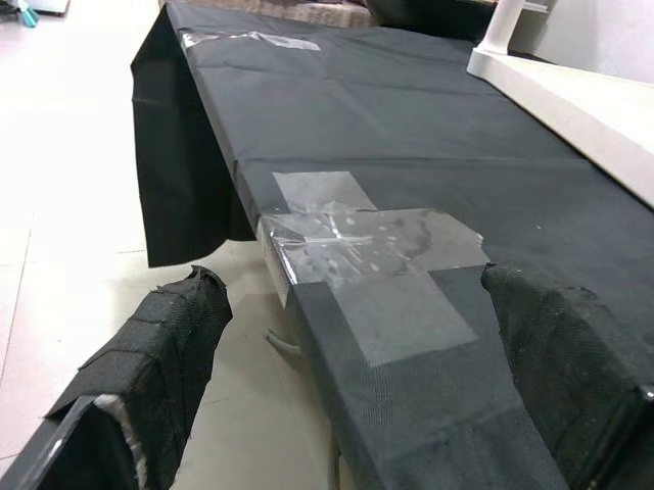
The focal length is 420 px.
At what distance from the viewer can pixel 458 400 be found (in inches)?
6.36

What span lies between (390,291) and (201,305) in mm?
132

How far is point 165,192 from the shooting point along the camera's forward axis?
820 mm

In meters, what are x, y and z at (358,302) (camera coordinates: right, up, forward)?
(0.012, -0.026, 0.197)

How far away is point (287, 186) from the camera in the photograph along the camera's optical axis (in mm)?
271

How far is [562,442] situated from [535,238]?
22.7 cm

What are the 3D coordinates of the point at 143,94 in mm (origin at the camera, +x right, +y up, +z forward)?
(-327, 265, 720)

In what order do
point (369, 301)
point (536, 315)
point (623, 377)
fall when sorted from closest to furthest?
point (623, 377) → point (536, 315) → point (369, 301)

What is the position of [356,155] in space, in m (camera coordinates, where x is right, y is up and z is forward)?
(0.018, 0.071, 0.324)

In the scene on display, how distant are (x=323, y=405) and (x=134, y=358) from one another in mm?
115

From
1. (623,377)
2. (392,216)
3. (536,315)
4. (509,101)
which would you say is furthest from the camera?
(509,101)

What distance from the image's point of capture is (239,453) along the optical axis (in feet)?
2.536

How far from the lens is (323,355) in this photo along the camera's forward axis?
171mm

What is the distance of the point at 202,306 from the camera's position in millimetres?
88

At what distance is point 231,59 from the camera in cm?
45.1

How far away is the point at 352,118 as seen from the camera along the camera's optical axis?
386 mm

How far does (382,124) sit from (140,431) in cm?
36.5

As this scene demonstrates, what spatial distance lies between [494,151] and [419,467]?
32.5cm

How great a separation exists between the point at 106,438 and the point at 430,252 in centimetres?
20.1

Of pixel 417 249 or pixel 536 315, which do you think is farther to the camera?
pixel 417 249

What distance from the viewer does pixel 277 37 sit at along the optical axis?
1.867 feet

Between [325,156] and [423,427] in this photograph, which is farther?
[325,156]

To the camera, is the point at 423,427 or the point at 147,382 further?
the point at 423,427
